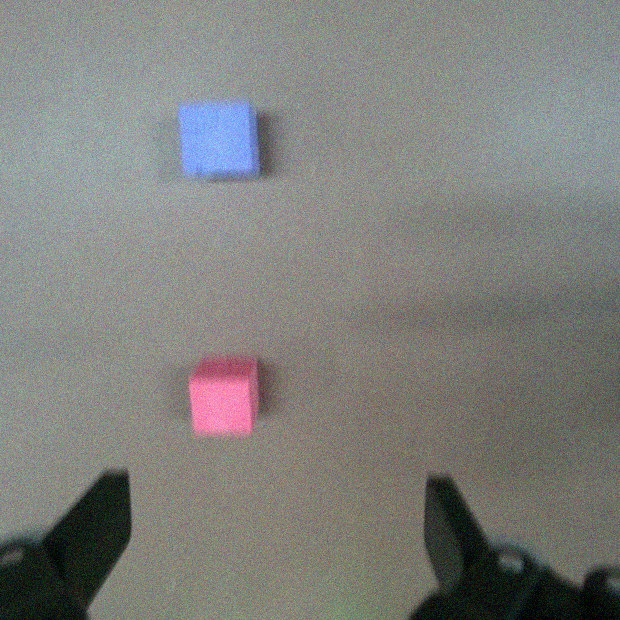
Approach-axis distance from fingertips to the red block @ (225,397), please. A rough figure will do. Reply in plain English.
The axial distance from the jaws to the red block @ (225,397) is 328 mm.
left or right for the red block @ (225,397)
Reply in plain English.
For alignment with the red block @ (225,397), the direction of travel is left.
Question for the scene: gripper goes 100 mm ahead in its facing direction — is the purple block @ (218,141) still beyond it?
yes
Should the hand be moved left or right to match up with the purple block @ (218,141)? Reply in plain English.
The purple block @ (218,141) is positioned to the gripper's left.
